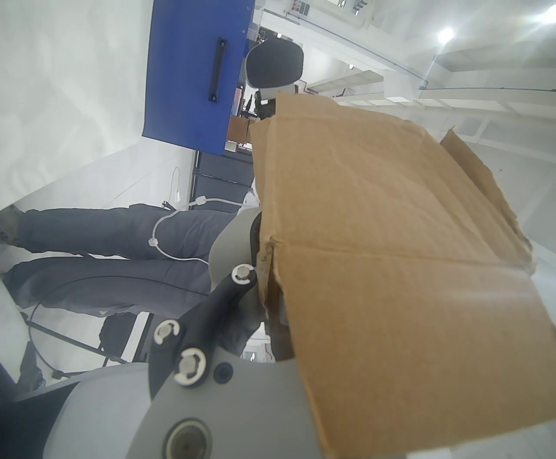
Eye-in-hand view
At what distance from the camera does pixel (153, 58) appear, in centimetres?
44.4
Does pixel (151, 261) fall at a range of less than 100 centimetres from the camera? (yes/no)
yes
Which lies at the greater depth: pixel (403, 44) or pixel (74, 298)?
pixel (403, 44)
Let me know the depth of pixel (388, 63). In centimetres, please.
573.0
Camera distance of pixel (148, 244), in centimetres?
77.6
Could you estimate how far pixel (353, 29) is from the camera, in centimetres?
524.3
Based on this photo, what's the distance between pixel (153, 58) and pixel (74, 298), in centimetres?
76.7
